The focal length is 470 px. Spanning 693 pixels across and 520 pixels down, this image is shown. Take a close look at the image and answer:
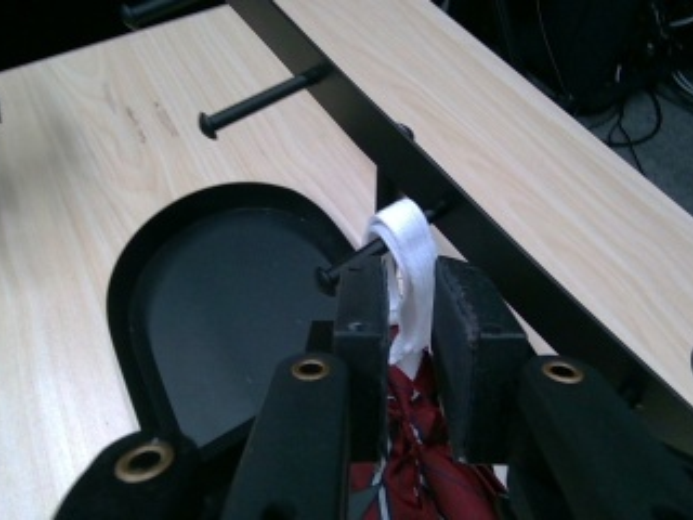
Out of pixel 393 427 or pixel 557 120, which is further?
pixel 557 120

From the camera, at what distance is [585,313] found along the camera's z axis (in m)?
0.103

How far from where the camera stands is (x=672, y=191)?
1.214 meters

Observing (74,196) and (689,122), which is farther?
(689,122)

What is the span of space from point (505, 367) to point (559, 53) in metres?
1.435

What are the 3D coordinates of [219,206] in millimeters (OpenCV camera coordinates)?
(-92, -38, 344)

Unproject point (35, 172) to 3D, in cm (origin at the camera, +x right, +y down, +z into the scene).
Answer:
(-25.3, -7.1, 38.8)

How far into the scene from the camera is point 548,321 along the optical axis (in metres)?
0.115

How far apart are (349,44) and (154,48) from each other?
194 millimetres

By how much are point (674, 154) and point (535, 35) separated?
0.511 metres

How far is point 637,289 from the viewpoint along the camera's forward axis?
0.317 metres

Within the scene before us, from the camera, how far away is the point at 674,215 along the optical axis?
0.350 metres

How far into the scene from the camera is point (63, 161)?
39.3 centimetres

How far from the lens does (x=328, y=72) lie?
14.7 centimetres

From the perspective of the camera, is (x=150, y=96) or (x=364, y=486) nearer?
(x=364, y=486)

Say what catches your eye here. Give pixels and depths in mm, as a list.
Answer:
- bar (477, 239): 118 mm
- red cloth (423, 460): 214 mm

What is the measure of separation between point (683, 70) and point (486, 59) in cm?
134.6

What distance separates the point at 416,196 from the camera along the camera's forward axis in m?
0.139
